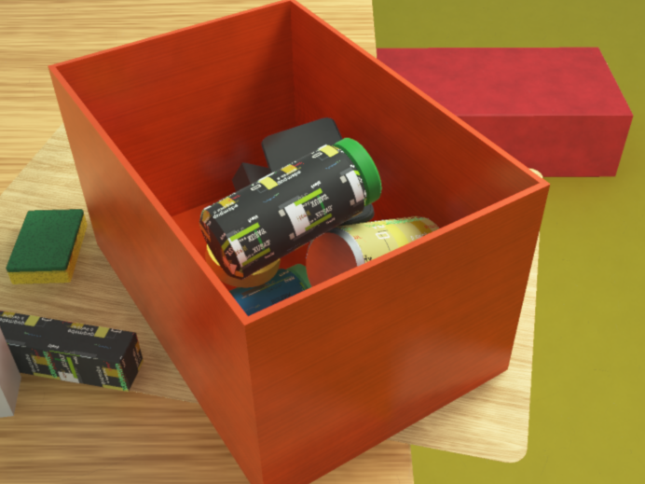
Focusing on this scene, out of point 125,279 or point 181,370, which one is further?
point 125,279

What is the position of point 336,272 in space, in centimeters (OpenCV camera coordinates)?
(1.1, 2.5, 64.1)

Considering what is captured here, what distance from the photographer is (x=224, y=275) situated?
71.5 cm

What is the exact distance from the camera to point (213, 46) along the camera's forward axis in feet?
2.656

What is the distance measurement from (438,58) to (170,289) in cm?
184.4

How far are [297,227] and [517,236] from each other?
17.0 centimetres

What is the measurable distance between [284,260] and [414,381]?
249mm

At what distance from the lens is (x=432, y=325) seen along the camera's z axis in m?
0.618

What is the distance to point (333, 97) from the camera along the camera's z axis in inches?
32.52

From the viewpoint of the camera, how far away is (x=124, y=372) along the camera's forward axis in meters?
0.712

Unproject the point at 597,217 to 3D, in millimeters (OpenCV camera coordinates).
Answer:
(738, -65, 2109)

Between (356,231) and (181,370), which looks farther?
(181,370)

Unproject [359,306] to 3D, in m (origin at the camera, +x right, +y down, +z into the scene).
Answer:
(0.025, 0.045, 0.548)

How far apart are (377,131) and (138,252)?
25.7 cm

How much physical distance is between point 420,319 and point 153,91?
0.379m

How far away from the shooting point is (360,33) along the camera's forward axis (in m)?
1.239

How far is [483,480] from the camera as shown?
153.0 cm

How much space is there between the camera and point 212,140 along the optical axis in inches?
34.52

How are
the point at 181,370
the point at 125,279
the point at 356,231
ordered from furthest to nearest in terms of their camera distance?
the point at 125,279
the point at 181,370
the point at 356,231

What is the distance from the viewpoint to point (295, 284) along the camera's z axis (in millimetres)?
729

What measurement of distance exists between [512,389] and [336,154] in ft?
0.921

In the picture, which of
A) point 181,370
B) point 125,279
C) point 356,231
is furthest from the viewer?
point 125,279
